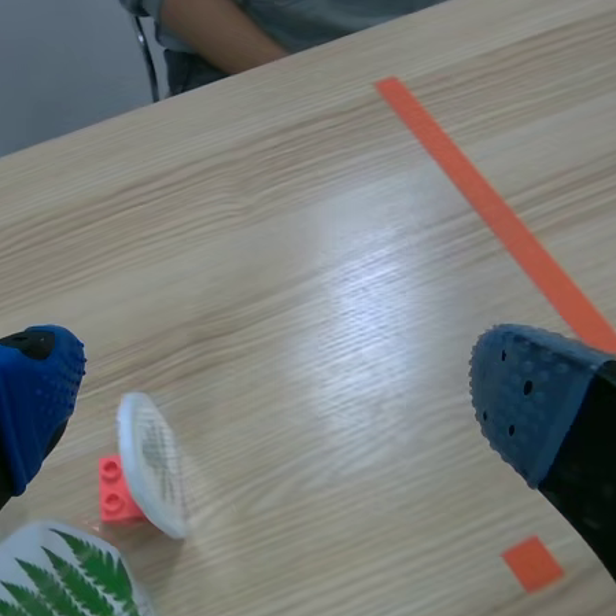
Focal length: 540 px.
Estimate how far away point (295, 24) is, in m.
0.616
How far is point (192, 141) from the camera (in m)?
0.404
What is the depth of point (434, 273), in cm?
32.6
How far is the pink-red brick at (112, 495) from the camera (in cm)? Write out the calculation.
True span ≈ 3.3 cm
Opposite edges: (98, 462), (125, 524)
Span in pixels = √((125 − 98)² + (524 − 462)²) = 68 px
Depth = focal length × true span ÷ span in pixels = 540 × 3.3 ÷ 68 = 26.2 cm
